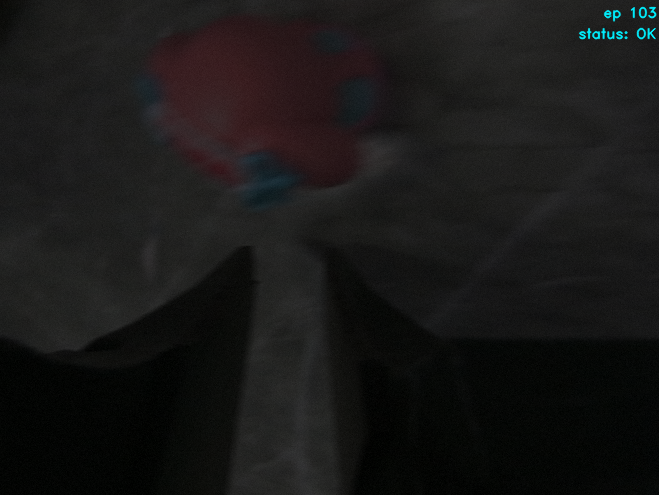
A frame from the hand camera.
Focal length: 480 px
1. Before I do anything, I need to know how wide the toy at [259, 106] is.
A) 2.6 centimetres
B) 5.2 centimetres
B
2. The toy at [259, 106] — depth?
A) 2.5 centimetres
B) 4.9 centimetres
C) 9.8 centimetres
C
